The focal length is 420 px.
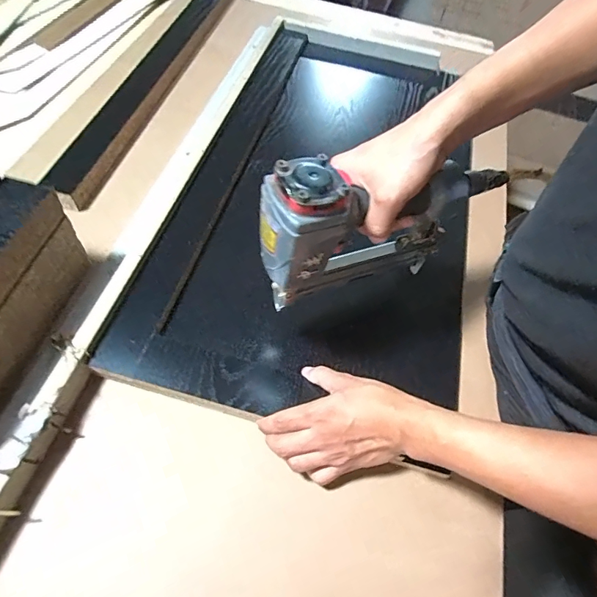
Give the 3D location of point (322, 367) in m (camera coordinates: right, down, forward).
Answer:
(0.026, 0.074, 0.449)

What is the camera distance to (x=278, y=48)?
796 mm

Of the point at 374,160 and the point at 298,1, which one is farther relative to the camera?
the point at 298,1

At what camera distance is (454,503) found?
1.407 ft

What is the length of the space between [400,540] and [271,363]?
0.220 meters

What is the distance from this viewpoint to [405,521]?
42.1 centimetres

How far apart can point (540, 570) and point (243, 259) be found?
131.5 centimetres

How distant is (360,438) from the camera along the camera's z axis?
393mm

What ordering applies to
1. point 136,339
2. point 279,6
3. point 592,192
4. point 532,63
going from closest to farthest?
point 592,192 → point 532,63 → point 136,339 → point 279,6

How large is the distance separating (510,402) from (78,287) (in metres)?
0.529

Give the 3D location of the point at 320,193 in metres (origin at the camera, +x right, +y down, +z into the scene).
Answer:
(0.016, -0.078, 0.310)

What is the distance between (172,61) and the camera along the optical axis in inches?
29.97

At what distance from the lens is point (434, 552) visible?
409 mm

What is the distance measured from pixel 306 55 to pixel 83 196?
0.512m

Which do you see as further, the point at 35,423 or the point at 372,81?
the point at 372,81

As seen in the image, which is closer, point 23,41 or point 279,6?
point 23,41

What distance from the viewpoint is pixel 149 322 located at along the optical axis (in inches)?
19.14

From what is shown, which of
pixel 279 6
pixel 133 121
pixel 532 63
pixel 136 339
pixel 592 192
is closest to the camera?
pixel 592 192

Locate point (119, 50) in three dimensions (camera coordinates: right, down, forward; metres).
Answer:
(-0.344, -0.477, 0.804)

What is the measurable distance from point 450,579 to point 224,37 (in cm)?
97.4

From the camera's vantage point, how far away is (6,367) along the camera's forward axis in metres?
0.432

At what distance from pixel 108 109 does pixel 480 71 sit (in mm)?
592

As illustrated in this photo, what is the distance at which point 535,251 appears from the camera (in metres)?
0.348
